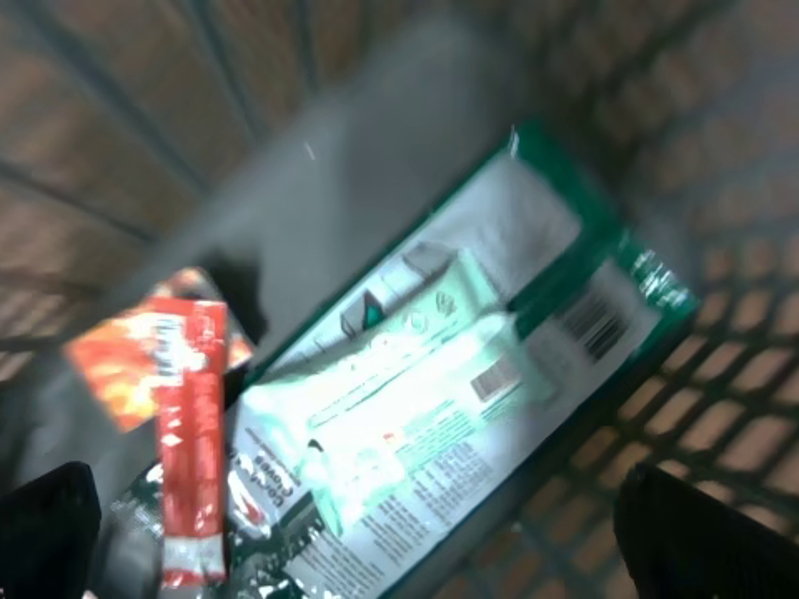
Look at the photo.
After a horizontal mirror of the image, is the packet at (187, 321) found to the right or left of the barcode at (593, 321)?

right

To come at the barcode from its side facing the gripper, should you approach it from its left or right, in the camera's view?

left

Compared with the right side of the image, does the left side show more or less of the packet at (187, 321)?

more

